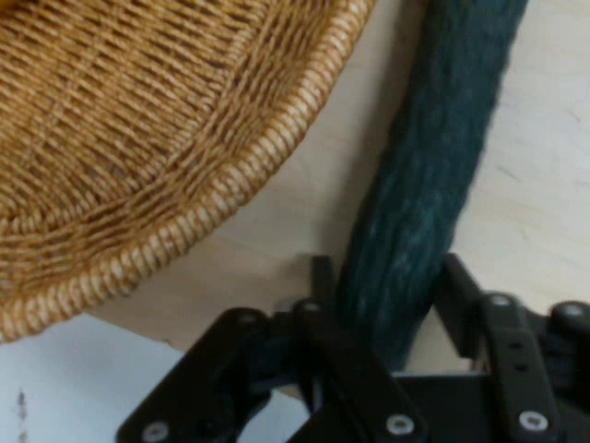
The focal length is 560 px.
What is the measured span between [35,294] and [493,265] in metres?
0.162

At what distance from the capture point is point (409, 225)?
16.6 cm

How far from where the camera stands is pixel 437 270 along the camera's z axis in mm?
170

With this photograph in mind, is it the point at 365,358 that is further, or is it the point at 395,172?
the point at 395,172

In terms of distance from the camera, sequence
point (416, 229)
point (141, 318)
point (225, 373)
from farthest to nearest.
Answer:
point (141, 318), point (416, 229), point (225, 373)

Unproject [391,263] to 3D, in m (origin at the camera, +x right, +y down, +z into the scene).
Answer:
(0.028, 0.013, 0.164)

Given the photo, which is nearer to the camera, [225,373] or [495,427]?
[495,427]

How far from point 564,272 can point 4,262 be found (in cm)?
21.1

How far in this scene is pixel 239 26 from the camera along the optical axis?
0.227m

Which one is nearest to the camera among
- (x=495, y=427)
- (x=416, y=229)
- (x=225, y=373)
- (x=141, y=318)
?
(x=495, y=427)

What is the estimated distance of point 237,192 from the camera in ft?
0.458

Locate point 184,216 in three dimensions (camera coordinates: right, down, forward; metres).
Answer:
(-0.027, -0.001, 0.137)

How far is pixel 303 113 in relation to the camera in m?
0.146

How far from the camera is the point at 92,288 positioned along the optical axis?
138 millimetres

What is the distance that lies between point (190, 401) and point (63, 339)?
0.385ft

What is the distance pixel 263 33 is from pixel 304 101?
0.092m

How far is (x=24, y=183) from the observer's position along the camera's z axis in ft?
0.704

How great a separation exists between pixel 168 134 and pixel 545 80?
0.518 feet

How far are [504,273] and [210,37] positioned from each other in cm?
14.9

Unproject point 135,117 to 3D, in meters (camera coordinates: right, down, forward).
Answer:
(-0.063, -0.040, 0.220)

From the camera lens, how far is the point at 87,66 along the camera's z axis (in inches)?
8.76

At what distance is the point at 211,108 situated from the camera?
22.1cm

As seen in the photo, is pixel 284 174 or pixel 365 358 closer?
pixel 365 358
